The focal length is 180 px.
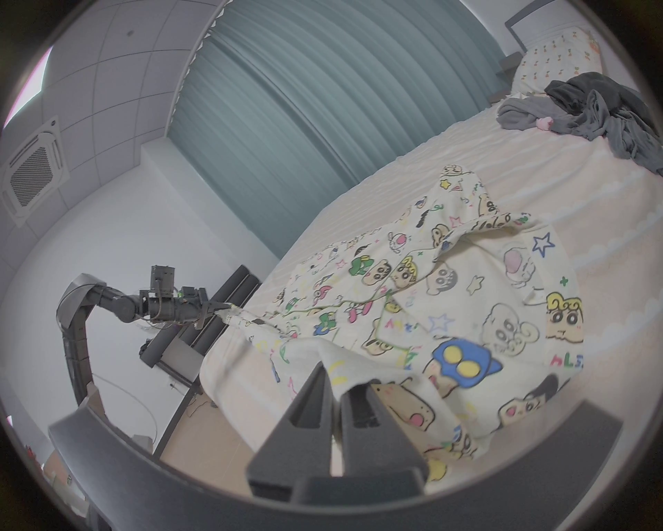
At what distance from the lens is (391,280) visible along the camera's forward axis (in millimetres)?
224

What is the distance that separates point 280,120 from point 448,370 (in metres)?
1.94

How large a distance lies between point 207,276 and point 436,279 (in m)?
2.45

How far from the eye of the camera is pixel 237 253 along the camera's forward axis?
7.413 feet

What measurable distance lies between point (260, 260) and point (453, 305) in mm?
2565

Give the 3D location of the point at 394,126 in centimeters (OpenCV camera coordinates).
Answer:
(48.5, -105.3, 110.3)

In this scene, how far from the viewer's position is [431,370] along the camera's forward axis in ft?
0.34

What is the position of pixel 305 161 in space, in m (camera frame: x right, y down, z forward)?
(-0.243, -0.982, 1.545)

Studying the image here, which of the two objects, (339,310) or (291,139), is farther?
(291,139)

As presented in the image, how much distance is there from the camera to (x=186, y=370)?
1.57m

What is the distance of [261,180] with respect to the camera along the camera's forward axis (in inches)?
71.78

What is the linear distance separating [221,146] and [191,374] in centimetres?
272.6

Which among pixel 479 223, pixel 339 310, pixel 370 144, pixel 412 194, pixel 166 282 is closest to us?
pixel 479 223

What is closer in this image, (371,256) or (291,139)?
(371,256)

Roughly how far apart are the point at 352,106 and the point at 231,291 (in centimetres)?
231.0

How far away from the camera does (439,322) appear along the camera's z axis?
148 mm

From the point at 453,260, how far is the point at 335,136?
5.125 feet

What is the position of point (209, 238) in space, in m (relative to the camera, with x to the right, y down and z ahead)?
(-1.598, -0.362, 2.052)

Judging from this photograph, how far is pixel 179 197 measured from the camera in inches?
71.89

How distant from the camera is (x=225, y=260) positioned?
2.15 meters

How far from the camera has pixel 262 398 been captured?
22.8cm

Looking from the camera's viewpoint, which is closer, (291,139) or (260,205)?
(291,139)

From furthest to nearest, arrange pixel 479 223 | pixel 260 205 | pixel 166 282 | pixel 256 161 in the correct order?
pixel 260 205 > pixel 256 161 > pixel 166 282 > pixel 479 223
